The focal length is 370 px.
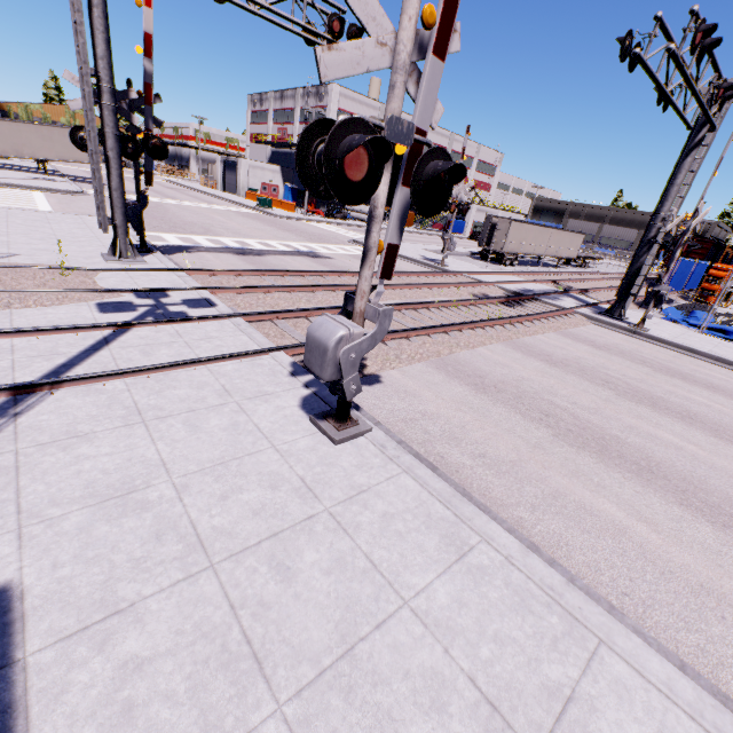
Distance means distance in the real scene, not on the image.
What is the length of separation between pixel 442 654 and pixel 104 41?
1457 centimetres

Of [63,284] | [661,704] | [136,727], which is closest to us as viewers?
[136,727]

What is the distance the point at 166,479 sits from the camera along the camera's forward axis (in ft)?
13.4

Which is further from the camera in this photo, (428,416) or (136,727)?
(428,416)

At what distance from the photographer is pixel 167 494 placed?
391 cm

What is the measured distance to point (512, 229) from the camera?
31.7 metres

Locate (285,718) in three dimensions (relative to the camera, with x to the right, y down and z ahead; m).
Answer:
(-0.54, 2.35, 2.44)

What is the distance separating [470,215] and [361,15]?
6324 centimetres

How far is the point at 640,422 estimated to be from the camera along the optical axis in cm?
813

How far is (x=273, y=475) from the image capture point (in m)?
4.41

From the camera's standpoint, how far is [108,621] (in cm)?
277

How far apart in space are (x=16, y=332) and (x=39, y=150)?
125 feet

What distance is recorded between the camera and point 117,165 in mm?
10672

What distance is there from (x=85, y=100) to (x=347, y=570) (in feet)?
44.9

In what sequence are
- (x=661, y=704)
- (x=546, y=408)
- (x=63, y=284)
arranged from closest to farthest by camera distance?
(x=661, y=704)
(x=546, y=408)
(x=63, y=284)

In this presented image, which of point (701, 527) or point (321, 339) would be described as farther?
point (701, 527)

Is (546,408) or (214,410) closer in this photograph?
(214,410)

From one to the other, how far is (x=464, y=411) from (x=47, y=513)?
621 centimetres

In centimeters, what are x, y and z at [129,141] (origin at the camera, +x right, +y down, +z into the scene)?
(-721, -686, 1117)

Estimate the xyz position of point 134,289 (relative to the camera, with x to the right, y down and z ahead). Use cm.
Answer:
(-588, -196, 929)

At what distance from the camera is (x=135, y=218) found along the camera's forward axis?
12609mm

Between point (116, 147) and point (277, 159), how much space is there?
54.5 m

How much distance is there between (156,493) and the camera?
12.8 feet
